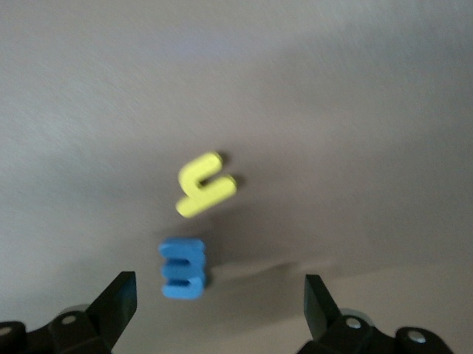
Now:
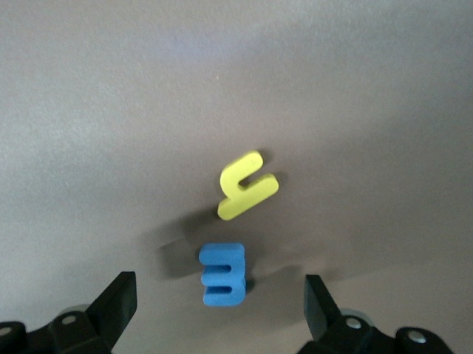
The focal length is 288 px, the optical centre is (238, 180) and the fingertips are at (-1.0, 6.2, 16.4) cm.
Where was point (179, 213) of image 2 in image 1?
[145, 208]
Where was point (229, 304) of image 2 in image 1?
[187, 297]
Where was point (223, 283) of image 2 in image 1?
[181, 277]
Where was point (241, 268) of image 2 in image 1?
[199, 263]
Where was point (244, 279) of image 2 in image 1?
[203, 274]
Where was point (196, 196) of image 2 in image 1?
[162, 193]
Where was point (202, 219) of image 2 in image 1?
[167, 215]
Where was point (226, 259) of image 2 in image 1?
[185, 254]
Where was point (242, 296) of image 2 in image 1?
[200, 290]
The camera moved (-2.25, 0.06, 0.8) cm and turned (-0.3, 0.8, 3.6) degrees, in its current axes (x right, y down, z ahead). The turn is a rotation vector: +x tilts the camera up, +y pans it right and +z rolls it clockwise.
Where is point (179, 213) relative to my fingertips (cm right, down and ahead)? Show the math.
In image 1: (145, 208)
Lens distortion: small
Without the rotation = (145, 208) rotated by (0.3, -0.8, -3.6) degrees = (143, 213)
Parallax in x = 143 − 179 = -36 px
Pixels from centre = 143 − 238 = -95 px
Depth = (focal length × move right − pixels from centre × move ahead) / parallax = (288 × (-2.25) − (-95) × 0.8) / (-36) = (-648 − (-76)) / (-36) = -572 / (-36) = 15.9 cm
Right of the camera = (x − centre x) × depth / focal length = (179 − 238) × 15.9 / 288 = -3.3 cm
Down from the camera = (y − centre y) × depth / focal length = (213 − 180) × 15.9 / 288 = 1.8 cm
From the fingertips = (right, down, depth) − fingertips = (-3.3, 1.8, 15.9) − (-1.0, 6.2, 16.4) = (-2.3, -4.4, -0.5) cm
If I closed now, would that point be between the fingertips? no
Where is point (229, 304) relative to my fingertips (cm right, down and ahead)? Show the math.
In image 1: (187, 297)
Lens distortion: small
Without the rotation = (187, 297) rotated by (0.3, -0.8, -3.6) degrees = (190, 299)
Parallax in x = 190 − 229 = -39 px
Pixels from centre = 190 − 238 = -48 px
Depth = (focal length × move right − pixels from centre × move ahead) / parallax = (288 × (-2.25) − (-48) × 0.8) / (-39) = (-648 − (-38.4)) / (-39) = -609.6 / (-39) = 15.6 cm
Right of the camera = (x − centre x) × depth / focal length = (229 − 238) × 15.6 / 288 = -0.5 cm
Down from the camera = (y − centre y) × depth / focal length = (304 − 180) × 15.6 / 288 = 6.7 cm
From the fingertips = (right, down, depth) − fingertips = (-0.5, 6.7, 15.6) − (-1.0, 6.2, 16.4) = (0.5, 0.5, -0.8) cm
If I closed now, would that point be between the fingertips? yes
